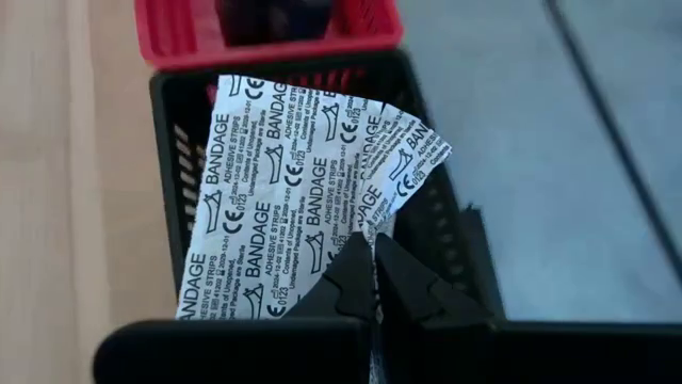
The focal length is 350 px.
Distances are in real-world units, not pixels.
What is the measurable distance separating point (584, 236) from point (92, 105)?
1388mm

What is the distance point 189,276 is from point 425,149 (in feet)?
0.280

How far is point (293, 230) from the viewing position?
4.31 inches

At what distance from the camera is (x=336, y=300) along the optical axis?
0.065 metres

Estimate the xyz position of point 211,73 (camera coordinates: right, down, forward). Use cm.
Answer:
(-5.3, -4.9, 14.3)

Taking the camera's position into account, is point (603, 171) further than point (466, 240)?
Yes

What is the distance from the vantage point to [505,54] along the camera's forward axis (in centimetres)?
132.2

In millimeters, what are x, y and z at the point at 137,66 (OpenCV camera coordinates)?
(-115, -70, 196)

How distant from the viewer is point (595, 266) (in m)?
1.137

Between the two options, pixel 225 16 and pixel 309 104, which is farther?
pixel 225 16

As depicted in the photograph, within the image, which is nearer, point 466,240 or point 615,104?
point 466,240

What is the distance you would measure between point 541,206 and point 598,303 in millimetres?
349

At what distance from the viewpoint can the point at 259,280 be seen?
0.104m

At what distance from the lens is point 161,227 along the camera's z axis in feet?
0.571

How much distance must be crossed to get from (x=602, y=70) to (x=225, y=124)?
69.02 inches

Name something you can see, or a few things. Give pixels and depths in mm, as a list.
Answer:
- black bin (171, 160): 131 mm

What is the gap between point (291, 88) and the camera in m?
0.117

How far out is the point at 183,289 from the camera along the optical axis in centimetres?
9.9
